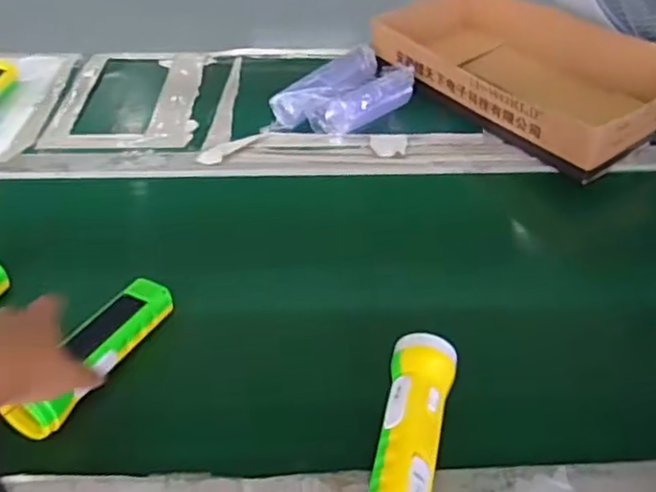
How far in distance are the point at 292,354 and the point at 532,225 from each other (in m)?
0.422

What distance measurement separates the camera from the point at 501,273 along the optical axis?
3.311ft

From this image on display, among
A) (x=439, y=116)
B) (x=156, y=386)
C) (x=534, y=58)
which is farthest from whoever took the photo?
(x=534, y=58)

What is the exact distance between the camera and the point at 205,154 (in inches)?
32.39

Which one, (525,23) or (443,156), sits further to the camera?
(525,23)

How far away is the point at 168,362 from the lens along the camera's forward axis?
77.4 cm

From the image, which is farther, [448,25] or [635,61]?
[448,25]

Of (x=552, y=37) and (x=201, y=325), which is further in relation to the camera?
(x=552, y=37)

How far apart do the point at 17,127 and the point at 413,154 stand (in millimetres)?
511

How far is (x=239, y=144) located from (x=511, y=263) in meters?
0.455

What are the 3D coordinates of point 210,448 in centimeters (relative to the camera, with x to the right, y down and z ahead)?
(-13.3, 23.3, 77.0)

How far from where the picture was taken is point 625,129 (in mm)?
742

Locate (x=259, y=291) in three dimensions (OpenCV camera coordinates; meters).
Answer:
(-0.081, 0.055, 0.805)

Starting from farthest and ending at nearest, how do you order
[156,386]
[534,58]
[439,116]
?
[534,58] → [439,116] → [156,386]

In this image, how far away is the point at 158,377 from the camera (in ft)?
2.518

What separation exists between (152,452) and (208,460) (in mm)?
64

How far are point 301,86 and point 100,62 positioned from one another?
0.340 metres

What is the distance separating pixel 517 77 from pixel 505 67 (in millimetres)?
28

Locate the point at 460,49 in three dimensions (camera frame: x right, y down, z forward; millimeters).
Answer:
(222, -330, 1089)

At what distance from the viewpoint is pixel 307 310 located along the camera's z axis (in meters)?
0.808

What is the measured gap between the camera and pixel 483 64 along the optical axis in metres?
1.071

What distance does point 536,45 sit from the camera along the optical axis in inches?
38.51

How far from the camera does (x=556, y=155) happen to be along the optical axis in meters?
0.772
